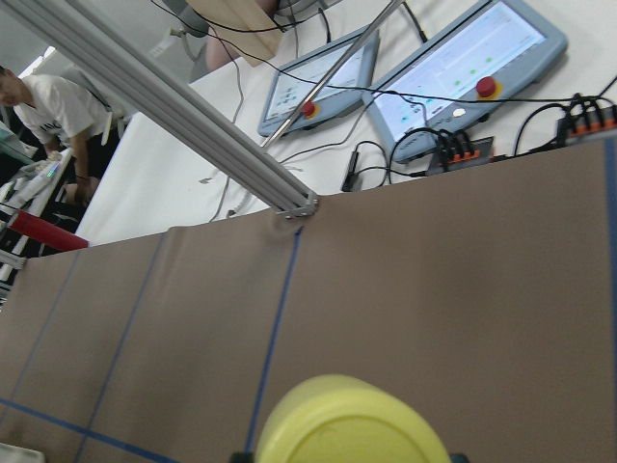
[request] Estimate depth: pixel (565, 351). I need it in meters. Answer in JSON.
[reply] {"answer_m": 0.391}
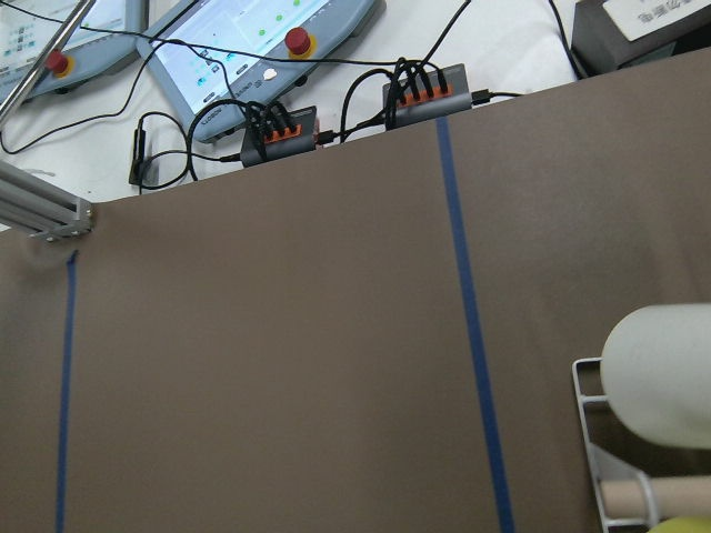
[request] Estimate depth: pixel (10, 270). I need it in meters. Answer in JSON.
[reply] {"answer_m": 0.569}
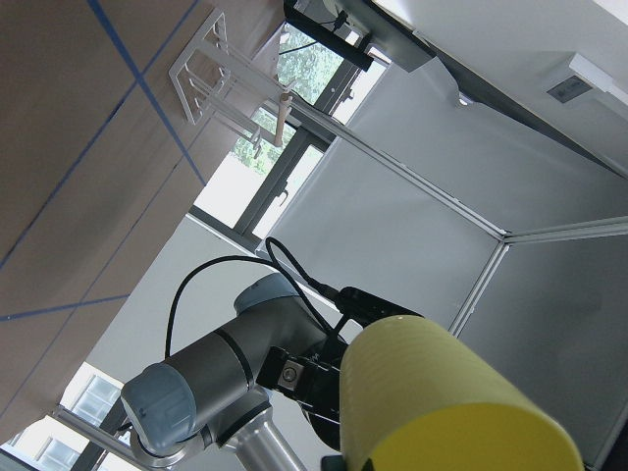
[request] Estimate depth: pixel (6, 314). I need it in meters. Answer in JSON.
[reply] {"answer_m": 0.676}
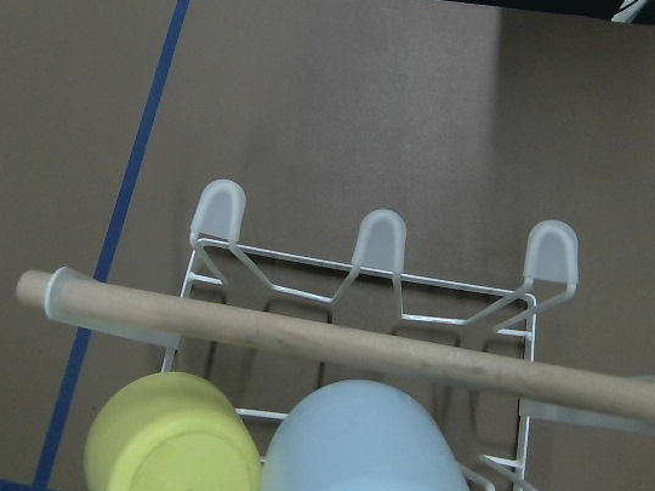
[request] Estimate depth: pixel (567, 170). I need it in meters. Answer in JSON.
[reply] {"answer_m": 0.399}
